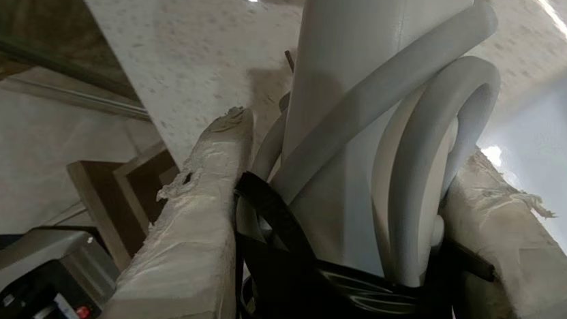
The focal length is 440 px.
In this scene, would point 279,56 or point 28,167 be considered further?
point 28,167

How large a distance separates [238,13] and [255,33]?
0.69 inches

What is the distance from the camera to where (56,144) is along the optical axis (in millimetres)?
1138

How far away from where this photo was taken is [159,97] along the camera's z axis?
0.934 ft

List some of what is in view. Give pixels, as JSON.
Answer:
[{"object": "looped cord", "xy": [437, 150]}, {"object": "black strap", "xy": [301, 264]}]

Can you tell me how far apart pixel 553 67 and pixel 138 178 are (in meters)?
0.662

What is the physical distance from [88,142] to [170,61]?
0.940 m

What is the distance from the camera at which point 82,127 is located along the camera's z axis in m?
1.133

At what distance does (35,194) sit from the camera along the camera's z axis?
1135 mm

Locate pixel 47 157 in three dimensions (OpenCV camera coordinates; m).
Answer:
(-0.601, -0.005, 1.139)

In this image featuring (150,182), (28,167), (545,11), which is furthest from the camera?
(28,167)

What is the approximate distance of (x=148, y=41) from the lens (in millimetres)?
290

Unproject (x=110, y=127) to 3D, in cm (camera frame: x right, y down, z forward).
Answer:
(-43.8, -8.2, 112.4)

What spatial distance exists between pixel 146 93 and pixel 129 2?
64 mm

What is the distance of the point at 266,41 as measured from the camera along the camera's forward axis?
0.278 meters

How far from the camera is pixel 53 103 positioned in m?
1.144

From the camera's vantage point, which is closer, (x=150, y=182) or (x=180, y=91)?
(x=180, y=91)

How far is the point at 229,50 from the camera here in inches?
11.08
